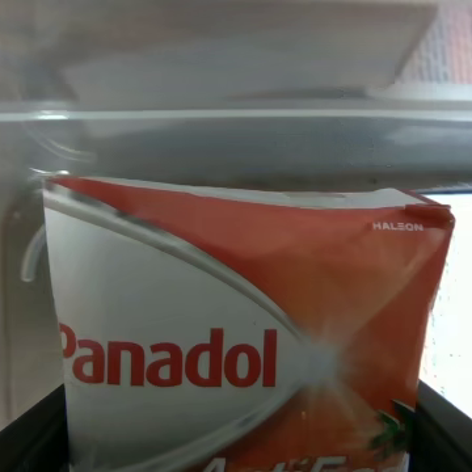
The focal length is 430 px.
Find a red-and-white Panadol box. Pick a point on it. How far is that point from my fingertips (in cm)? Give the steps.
Where the fingertips would meet: at (225, 388), depth ~ 9.5 cm
Red-and-white Panadol box: at (243, 295), depth ~ 6.7 cm
Ahead = object depth - fingertip depth = 6.7 - 9.5 = -2.8 cm
Right of the fingertips ~ 0.3 cm
Down from the fingertips ~ -2.5 cm
Total distance = sqrt(ahead**2 + right**2 + down**2) = sqrt((-2.8)**2 + 0.3**2 + (-2.5)**2) = 3.8 cm
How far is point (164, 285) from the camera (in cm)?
6.5
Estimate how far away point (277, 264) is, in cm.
6.8
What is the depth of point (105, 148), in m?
0.133
